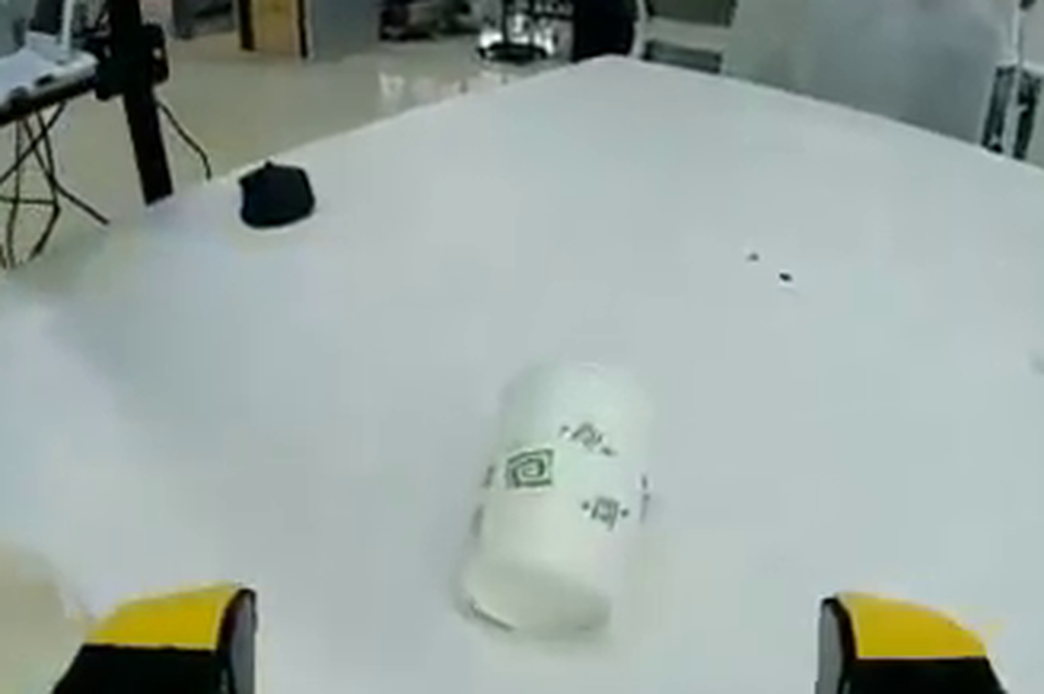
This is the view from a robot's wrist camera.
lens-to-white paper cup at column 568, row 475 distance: 0.216 m.
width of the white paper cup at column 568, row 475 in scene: 0.055 m.
